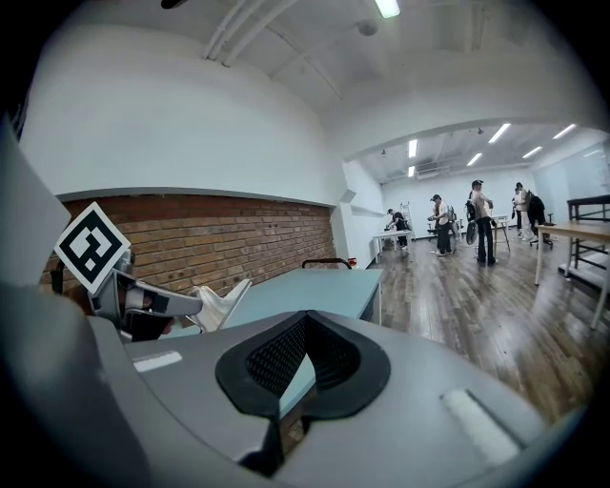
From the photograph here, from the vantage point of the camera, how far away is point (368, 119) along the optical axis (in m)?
1.61

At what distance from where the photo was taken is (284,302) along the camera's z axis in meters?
0.66

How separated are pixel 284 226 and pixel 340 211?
3.252ft

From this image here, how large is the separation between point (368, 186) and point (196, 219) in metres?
4.09

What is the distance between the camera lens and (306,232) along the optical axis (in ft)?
5.23

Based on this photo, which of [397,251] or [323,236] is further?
[397,251]

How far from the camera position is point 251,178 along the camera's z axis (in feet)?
3.07

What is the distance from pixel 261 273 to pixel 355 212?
2439 millimetres

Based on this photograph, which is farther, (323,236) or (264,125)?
(323,236)

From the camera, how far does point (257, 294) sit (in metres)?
0.80

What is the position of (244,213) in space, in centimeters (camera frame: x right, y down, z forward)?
(-47.8, -20.5, 101.4)

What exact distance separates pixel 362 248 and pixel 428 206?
4.12 meters

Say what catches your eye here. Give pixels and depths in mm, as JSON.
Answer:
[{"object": "counter", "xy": [305, 286], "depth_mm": 847}]

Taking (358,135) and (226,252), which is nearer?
(226,252)

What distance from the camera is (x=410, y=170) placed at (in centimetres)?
435.9

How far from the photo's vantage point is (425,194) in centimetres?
457.7

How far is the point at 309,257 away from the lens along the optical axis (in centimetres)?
156.9

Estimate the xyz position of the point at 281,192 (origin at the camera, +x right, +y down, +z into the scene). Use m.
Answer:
(-0.223, -0.415, 1.160)
